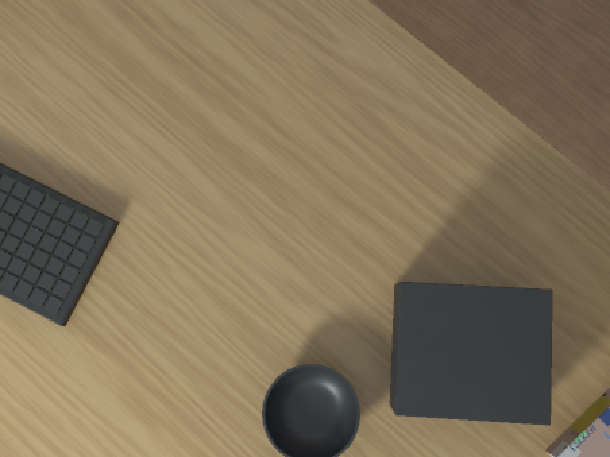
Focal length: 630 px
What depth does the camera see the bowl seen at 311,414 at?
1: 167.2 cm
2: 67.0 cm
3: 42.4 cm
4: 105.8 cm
2
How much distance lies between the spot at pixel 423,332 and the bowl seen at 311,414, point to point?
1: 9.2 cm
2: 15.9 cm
2
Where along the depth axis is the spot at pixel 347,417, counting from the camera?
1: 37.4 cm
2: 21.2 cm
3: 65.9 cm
3
